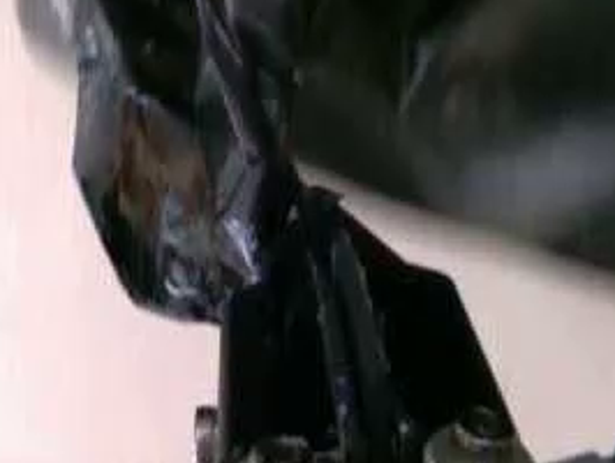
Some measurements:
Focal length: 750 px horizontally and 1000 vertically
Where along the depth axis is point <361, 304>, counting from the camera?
~11.7 centimeters
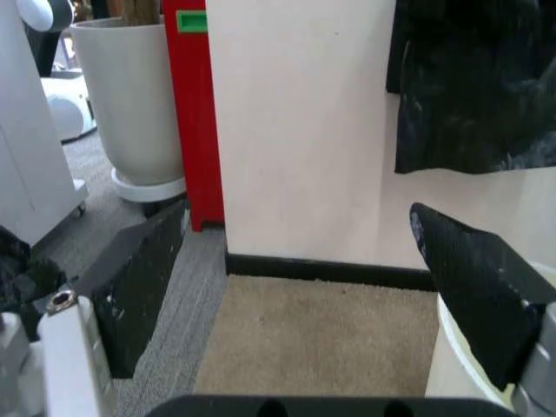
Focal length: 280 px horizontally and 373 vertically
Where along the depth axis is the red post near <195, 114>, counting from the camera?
~81.3 centimeters
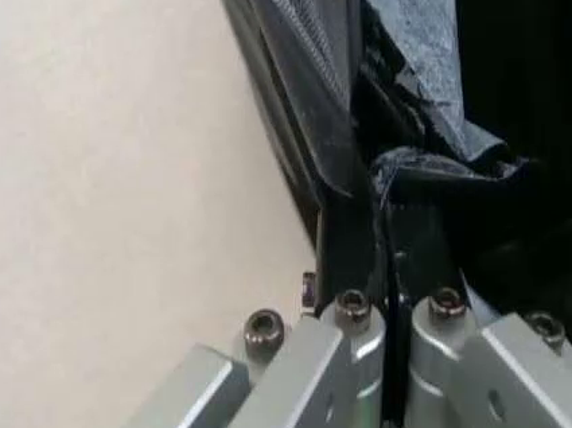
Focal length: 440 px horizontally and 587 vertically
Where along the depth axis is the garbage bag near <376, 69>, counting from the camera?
~12.3 centimeters
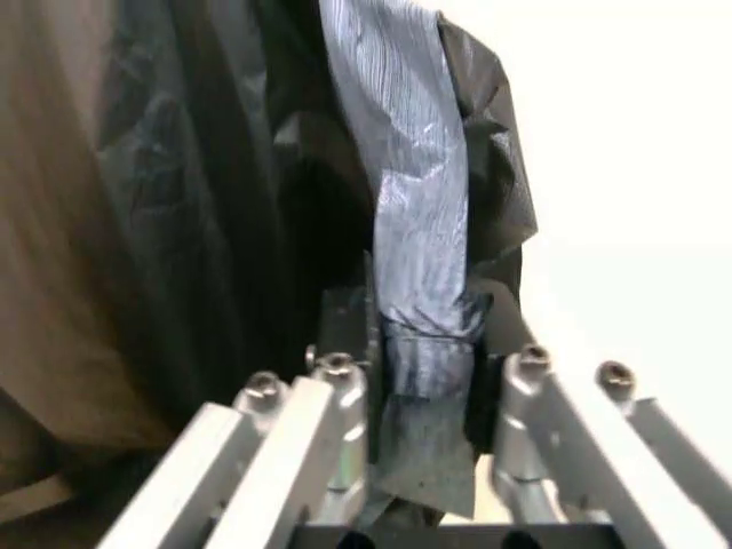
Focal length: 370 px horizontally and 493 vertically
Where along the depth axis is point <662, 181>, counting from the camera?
~23.4 centimeters
